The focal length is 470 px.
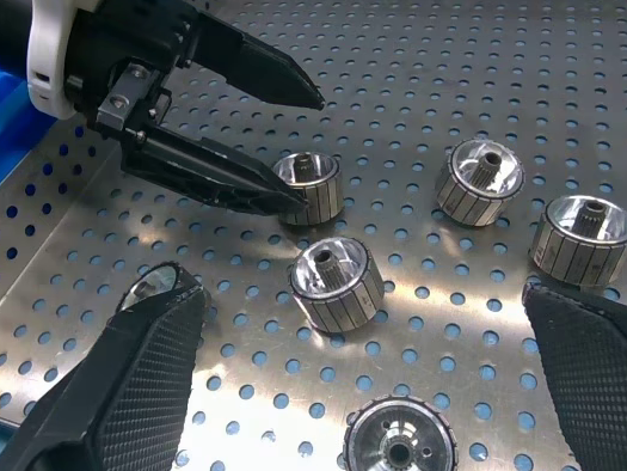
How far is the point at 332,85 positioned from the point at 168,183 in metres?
0.173

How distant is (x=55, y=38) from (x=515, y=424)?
0.726 feet

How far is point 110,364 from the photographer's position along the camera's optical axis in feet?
0.219

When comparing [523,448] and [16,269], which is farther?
[16,269]

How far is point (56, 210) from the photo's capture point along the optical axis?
27.6cm

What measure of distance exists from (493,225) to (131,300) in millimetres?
181

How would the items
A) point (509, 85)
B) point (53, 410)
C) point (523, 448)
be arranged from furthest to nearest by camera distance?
point (509, 85)
point (523, 448)
point (53, 410)

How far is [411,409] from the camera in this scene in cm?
16.2

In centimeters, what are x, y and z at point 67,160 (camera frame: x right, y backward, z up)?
(-14.5, -27.8, 4.4)

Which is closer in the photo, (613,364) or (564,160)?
(613,364)

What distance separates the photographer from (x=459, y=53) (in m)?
0.340

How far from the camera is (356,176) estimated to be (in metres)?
0.277

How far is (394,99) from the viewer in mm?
316

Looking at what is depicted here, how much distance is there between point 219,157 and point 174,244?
8.3 centimetres

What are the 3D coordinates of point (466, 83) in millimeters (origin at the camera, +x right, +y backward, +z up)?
(102, -319, 102)

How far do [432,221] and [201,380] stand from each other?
0.140m

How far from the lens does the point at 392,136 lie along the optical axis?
0.964 ft

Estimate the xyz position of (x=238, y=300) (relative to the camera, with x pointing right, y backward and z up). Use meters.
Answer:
(-0.037, -0.234, -0.032)

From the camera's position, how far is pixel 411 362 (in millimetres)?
204

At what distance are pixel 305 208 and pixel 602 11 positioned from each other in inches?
11.29

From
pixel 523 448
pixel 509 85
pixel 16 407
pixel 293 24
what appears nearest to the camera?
pixel 523 448

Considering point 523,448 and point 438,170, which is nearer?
point 523,448

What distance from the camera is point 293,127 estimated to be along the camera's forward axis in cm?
31.2
